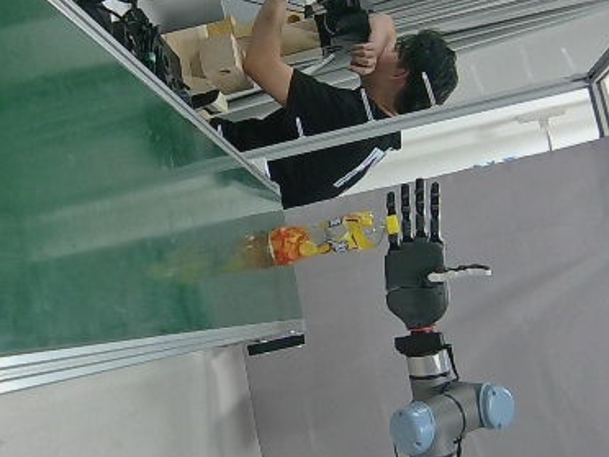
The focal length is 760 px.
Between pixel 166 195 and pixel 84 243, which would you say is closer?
pixel 84 243

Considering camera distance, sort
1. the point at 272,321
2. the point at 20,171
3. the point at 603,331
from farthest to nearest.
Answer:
1. the point at 603,331
2. the point at 272,321
3. the point at 20,171

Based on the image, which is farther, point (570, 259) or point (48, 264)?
point (570, 259)

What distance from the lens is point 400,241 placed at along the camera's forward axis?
4.666ft

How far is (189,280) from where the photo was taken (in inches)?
29.85

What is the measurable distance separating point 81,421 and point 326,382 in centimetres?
91.1

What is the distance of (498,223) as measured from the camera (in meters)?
1.735

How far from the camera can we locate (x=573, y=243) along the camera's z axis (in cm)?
170.9

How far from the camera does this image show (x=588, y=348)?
168.3cm

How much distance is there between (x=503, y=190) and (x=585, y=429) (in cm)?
53.6

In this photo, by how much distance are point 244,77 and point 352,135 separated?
0.436 metres

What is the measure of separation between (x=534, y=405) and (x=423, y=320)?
47.7 cm

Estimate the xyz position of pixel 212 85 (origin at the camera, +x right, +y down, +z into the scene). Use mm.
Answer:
(-255, -393, 2066)

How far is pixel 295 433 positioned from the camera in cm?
173.9

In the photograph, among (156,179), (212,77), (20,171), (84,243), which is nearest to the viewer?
(20,171)

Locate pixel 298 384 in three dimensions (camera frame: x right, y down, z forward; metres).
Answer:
(-0.015, 0.357, 1.749)

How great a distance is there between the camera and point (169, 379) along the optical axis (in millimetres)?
1230

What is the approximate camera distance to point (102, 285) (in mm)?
523

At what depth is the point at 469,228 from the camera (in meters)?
1.743

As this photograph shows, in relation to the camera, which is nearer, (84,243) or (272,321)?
(84,243)

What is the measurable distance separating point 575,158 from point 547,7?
147.5cm

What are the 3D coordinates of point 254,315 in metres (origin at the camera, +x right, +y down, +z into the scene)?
(-0.071, 0.122, 1.063)

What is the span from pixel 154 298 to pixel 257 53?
1.469 meters
